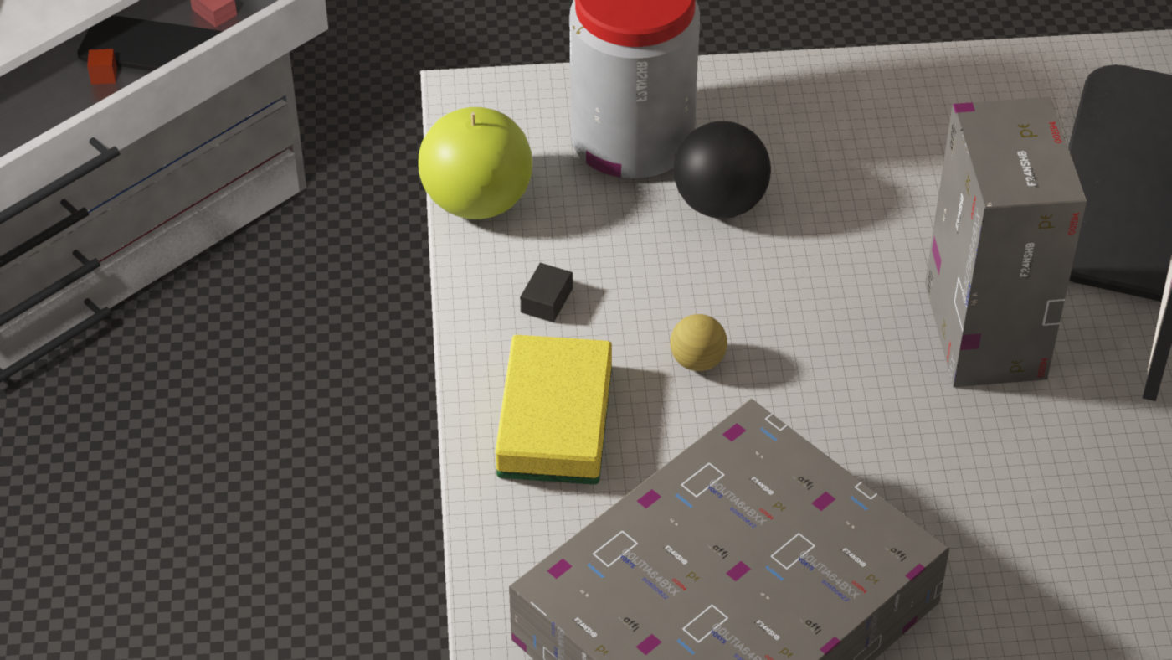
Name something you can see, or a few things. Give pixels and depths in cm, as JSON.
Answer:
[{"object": "block", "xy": [547, 292], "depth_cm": 157.1}]

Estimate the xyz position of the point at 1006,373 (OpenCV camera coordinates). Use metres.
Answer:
(0.272, 0.028, 1.533)

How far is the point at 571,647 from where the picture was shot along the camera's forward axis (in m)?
1.35

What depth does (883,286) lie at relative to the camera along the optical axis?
159.8cm

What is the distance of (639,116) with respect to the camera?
161.4cm

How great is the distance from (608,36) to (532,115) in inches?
6.07

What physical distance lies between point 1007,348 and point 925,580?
199 mm

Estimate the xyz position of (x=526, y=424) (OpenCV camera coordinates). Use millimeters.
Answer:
(-37, 59, 1485)

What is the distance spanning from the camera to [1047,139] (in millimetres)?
1454

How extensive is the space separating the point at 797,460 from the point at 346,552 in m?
1.23

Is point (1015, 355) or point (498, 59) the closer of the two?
point (1015, 355)

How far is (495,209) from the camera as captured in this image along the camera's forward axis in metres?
1.61

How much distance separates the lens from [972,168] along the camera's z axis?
1.44 m

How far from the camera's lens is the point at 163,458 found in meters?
2.67

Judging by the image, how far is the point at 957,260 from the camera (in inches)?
58.93

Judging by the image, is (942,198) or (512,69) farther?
(512,69)

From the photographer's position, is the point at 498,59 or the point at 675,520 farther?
the point at 498,59

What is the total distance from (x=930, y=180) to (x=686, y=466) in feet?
1.17
